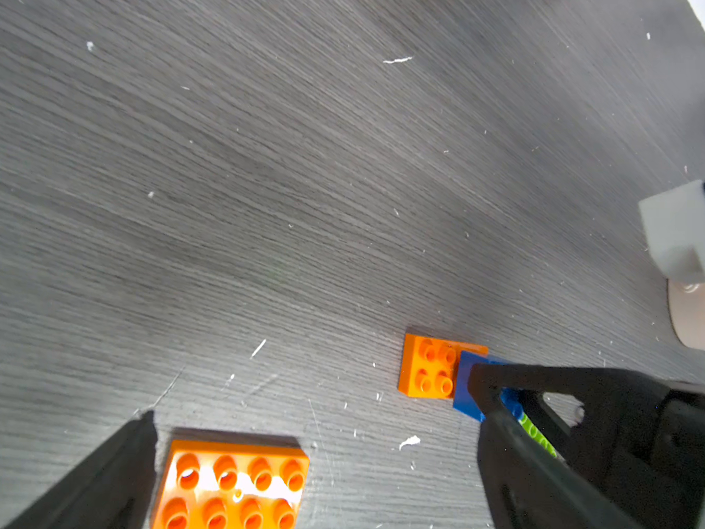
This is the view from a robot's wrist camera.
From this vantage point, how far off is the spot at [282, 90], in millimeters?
168 mm.
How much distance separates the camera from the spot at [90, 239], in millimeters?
123 mm.
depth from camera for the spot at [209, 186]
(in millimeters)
149 mm.
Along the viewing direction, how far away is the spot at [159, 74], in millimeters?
135 mm.
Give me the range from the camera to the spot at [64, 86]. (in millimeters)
116 mm.
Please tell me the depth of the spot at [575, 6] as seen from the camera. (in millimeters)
330 mm.
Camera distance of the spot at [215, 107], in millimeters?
149 mm.
